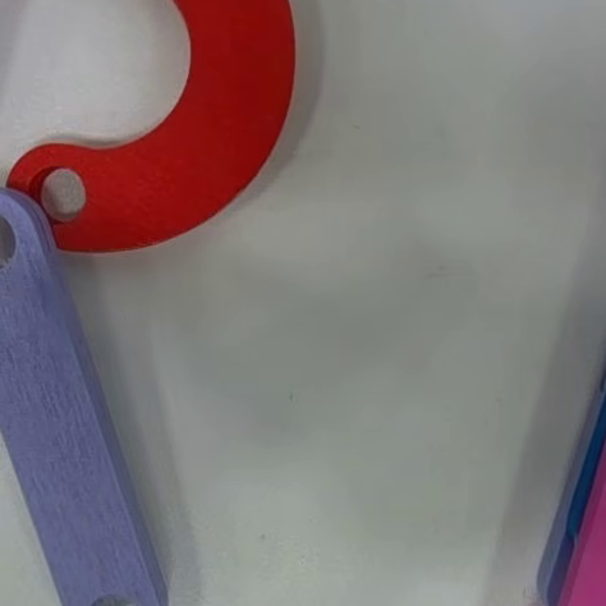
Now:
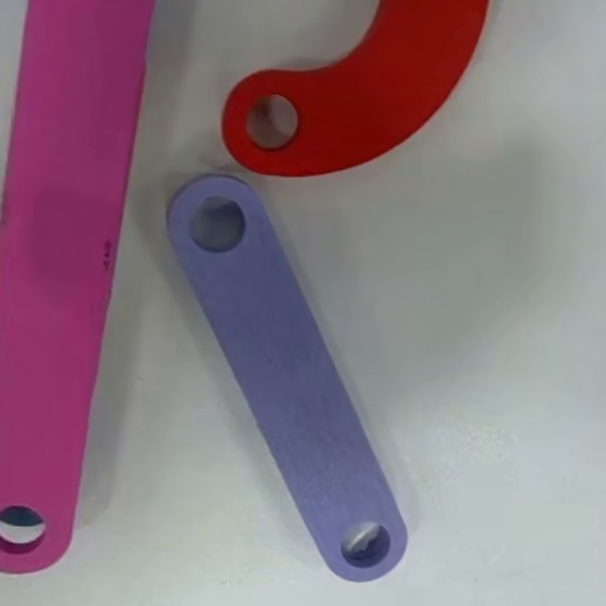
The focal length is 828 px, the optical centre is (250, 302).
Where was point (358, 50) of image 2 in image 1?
[154, 133]
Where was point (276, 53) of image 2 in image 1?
[74, 132]
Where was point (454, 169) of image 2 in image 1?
[257, 266]
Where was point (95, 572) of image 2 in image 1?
out of view
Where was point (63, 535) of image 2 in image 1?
out of view
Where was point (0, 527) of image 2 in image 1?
out of view
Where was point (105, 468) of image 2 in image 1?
out of view
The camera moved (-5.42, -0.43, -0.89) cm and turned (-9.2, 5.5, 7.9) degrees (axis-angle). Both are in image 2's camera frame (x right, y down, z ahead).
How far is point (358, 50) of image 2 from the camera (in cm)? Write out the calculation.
Match in image 1: (154, 133)
Lens distortion: small
Without the rotation = (154, 133) rotated by (9.2, -5.5, -7.9) degrees = (32, 6)
Shift in x = 32 - 358 = -326 px
Pixels from centre = 32 - 250 = -218 px
Depth = (focal length × move right - pixels from centre × move ahead) / shift = (828 × (-5.42) - (-218) × (-0.89)) / (-326) = (-4487.76 - 194.02) / (-326) = -4681.78 / (-326) = 14.4 cm
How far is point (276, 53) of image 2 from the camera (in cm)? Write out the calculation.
Match in image 1: (74, 132)
Lens distortion: small
Without the rotation = (74, 132) rotated by (9.2, -5.5, -7.9) degrees = (-54, 15)
Shift in x = -54 - 276 = -330 px
Pixels from centre = -54 - 250 = -304 px
Depth = (focal length × move right - pixels from centre × move ahead) / shift = (828 × (-5.42) - (-304) × (-0.89)) / (-330) = (-4487.76 - 270.56) / (-330) = -4758.32 / (-330) = 14.4 cm
